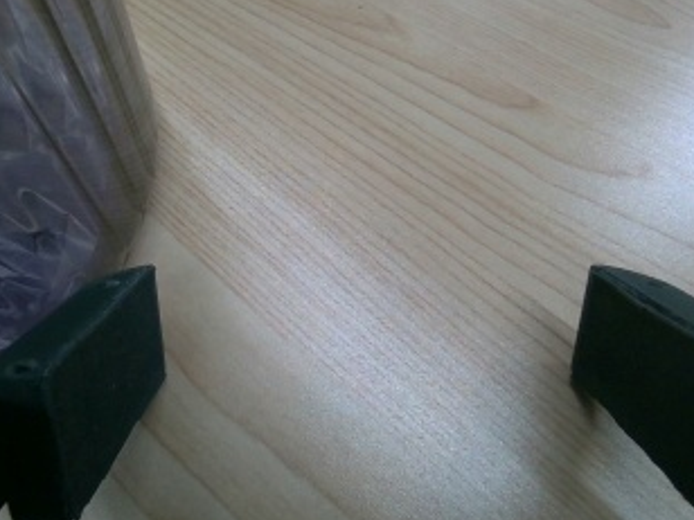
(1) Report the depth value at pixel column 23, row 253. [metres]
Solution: 0.08 m
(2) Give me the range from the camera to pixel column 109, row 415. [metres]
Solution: 0.07 m
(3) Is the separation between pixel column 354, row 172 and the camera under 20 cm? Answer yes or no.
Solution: yes
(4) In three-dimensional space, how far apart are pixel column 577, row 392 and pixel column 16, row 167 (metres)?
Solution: 0.11 m
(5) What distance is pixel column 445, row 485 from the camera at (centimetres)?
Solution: 9 cm
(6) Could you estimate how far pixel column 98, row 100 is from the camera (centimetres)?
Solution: 9 cm
